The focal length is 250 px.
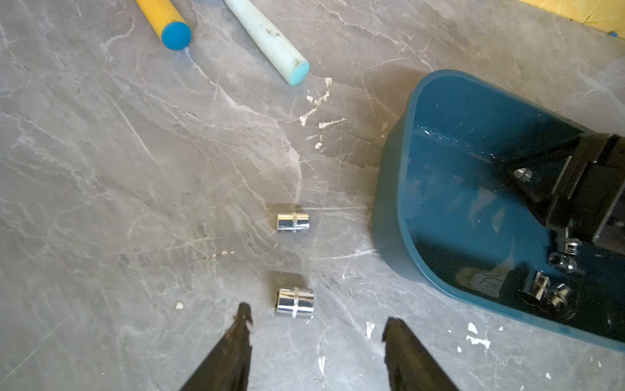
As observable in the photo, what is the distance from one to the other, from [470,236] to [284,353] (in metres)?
0.190

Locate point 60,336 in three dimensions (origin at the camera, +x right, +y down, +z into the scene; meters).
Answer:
(-0.152, 0.080, 0.153)

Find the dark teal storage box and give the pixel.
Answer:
[392, 222]

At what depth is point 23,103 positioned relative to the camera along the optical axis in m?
0.180

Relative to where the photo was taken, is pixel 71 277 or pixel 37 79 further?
pixel 37 79

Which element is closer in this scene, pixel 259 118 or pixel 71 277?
pixel 71 277

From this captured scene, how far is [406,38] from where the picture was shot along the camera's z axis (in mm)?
288

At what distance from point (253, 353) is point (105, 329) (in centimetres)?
9.3

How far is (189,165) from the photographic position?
196 mm

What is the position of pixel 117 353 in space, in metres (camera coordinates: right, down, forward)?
(-0.121, 0.092, 0.157)

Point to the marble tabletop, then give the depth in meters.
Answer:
(111,168), 0.183 meters

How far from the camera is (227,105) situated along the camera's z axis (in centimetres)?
21.6

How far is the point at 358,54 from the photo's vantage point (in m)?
0.264

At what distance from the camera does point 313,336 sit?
0.606 ft

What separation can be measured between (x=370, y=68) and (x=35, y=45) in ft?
0.935

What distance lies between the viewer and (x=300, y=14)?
0.854ft

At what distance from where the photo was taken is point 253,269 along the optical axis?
0.613 feet

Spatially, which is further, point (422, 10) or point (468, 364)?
point (422, 10)

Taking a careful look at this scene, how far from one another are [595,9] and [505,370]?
1.836 ft
